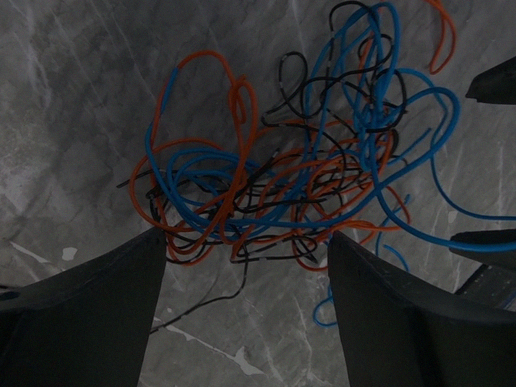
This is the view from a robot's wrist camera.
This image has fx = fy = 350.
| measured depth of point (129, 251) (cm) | 11.3 |
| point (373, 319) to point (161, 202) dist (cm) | 11.1 |
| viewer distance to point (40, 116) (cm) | 13.6 |
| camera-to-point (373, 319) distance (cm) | 8.8 |
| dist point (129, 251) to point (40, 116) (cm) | 7.0 |
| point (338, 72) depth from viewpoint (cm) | 17.3 |
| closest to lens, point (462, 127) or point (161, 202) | point (161, 202) |
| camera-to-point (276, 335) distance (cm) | 22.8 |
